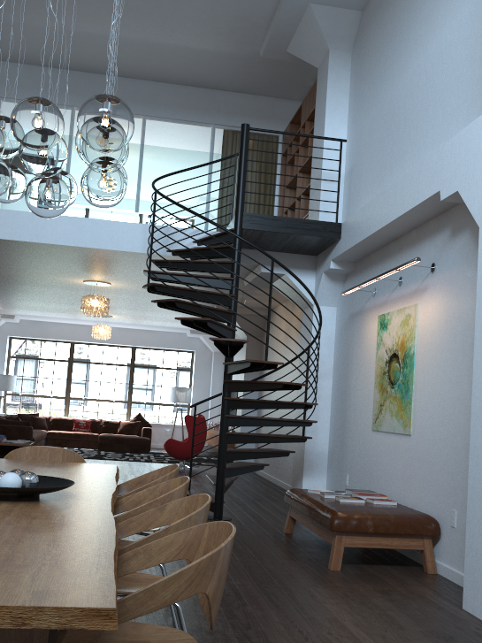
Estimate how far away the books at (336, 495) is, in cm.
712.7
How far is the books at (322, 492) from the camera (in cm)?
743.2
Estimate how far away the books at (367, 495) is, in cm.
722.2
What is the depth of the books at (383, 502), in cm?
689.7
